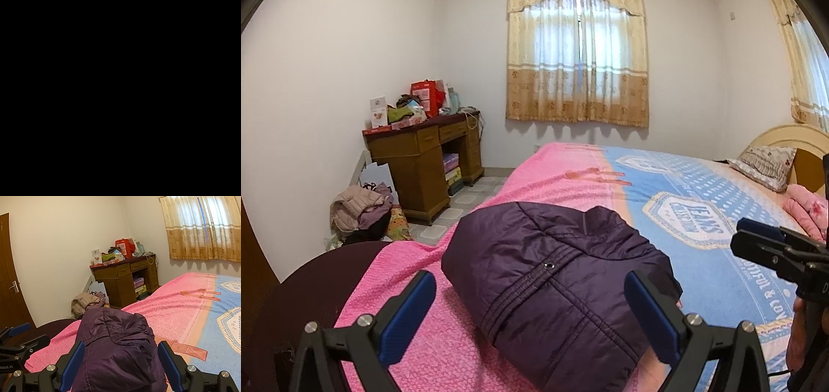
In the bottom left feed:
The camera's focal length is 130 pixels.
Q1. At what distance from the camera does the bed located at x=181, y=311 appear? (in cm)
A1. 53.4 cm

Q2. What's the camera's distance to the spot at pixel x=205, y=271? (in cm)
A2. 179.9 cm

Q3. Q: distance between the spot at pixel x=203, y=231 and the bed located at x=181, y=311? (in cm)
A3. 183.7 cm

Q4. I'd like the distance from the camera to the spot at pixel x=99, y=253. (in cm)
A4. 184.7 cm

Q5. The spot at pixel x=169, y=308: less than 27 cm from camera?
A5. no

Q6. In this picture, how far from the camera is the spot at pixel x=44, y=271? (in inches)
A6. 59.2 in

